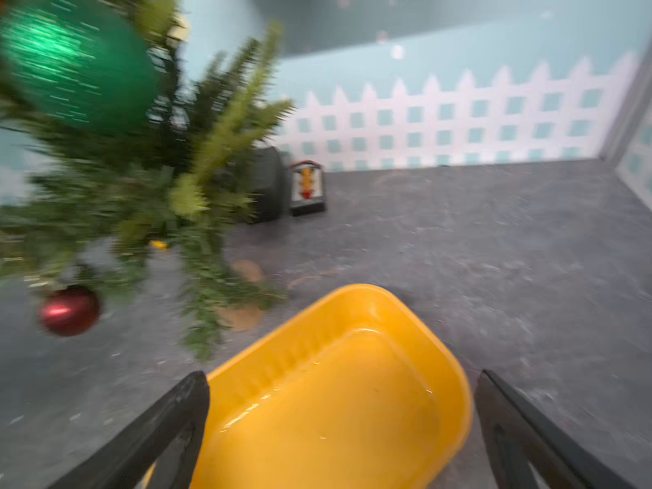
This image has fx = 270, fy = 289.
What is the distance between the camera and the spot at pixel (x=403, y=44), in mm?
484 millimetres.

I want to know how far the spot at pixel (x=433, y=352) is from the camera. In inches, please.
9.8 inches.

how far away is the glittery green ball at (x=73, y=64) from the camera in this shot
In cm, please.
12.6 centimetres.

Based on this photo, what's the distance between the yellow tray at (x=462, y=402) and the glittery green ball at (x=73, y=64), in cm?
30.3 centimetres.

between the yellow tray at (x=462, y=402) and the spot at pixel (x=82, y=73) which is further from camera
The yellow tray at (x=462, y=402).

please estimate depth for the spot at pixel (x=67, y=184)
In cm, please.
18.8 centimetres.

